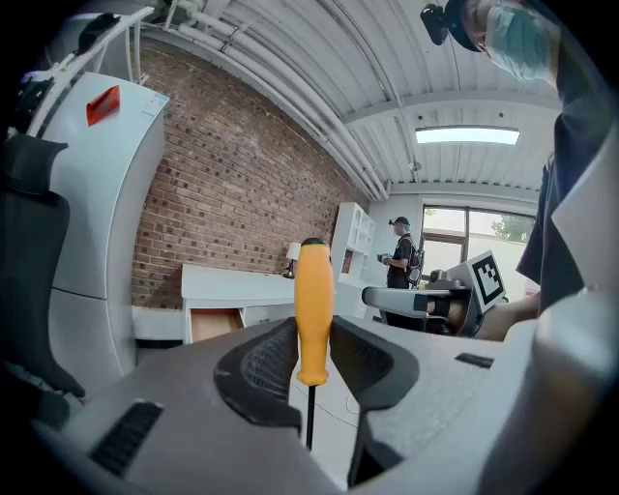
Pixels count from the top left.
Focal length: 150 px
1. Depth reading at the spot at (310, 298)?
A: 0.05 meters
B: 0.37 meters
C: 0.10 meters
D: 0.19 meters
C
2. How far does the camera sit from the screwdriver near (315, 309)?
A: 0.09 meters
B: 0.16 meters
A
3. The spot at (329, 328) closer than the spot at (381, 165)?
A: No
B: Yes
B
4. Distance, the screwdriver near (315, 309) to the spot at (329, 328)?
0.02 meters
